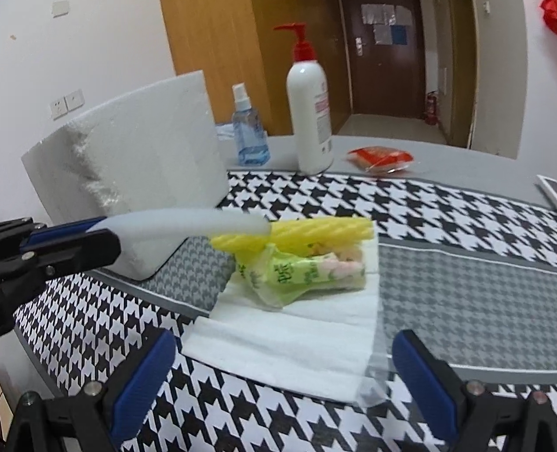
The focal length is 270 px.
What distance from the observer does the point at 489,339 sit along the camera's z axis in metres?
0.128

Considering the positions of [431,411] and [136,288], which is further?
[136,288]

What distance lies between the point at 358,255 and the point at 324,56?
2598 millimetres

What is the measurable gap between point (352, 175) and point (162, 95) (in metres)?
0.241

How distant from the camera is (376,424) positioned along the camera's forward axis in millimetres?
107

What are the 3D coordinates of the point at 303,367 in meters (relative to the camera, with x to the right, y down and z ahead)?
(0.015, 0.084, 0.144)

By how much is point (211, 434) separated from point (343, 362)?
90 millimetres

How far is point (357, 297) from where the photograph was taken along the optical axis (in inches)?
6.99

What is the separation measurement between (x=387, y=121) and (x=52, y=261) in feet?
11.817

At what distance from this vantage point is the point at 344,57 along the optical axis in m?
2.965

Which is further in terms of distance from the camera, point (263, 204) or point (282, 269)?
point (263, 204)

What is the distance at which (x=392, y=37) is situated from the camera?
2.607m

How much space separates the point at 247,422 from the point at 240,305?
0.087 metres

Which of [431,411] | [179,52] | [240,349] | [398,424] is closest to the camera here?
[431,411]

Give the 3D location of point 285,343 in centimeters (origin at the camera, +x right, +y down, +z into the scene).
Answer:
(0.4, 7.3, 15.6)

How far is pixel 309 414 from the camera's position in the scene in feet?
0.394

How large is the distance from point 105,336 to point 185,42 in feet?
5.392

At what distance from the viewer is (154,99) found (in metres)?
0.206

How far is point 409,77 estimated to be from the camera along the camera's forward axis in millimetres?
2854

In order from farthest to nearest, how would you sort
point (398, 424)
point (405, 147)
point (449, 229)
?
point (405, 147)
point (449, 229)
point (398, 424)

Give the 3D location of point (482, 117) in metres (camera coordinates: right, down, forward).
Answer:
(1.316, -0.761, 1.284)

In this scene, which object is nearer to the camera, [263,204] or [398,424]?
[398,424]

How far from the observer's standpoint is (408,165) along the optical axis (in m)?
0.307
